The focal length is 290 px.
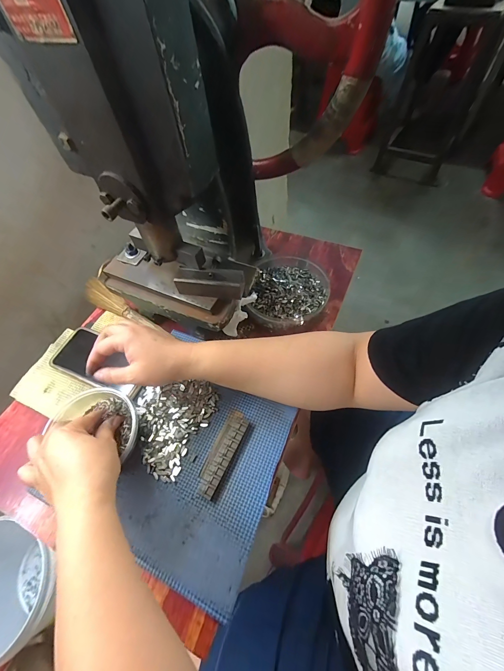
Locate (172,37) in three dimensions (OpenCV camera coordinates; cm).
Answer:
(-5.5, -20.7, 19.9)

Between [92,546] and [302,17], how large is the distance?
1.874 feet

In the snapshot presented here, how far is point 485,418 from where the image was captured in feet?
0.678

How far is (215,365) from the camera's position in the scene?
0.335 metres

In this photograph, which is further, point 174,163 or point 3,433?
point 3,433

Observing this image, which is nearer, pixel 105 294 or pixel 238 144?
pixel 238 144

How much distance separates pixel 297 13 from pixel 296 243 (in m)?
0.304

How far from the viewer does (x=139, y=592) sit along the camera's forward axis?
226 millimetres

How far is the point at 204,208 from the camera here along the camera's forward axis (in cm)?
42.0

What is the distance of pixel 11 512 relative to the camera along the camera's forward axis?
35.4cm

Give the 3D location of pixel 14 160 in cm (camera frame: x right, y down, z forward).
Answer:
(-36.8, -27.2, 44.4)

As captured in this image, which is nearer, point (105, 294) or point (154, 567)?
point (154, 567)

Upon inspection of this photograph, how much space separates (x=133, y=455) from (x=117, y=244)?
47.2 centimetres

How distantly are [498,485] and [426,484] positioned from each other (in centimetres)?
5.1

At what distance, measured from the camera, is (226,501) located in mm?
335

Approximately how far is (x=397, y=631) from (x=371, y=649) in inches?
1.35

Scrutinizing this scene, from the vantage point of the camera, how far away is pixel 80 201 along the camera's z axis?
21.53 inches

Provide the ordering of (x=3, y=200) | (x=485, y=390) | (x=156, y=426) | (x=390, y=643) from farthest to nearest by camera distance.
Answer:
(x=3, y=200), (x=156, y=426), (x=485, y=390), (x=390, y=643)

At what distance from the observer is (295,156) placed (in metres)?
0.430

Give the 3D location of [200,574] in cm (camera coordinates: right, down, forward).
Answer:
(-5.5, 25.4, 30.3)

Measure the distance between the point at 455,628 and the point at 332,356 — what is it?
23.3cm

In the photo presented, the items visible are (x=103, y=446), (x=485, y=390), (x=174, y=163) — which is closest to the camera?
(x=485, y=390)

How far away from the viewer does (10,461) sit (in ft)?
1.283
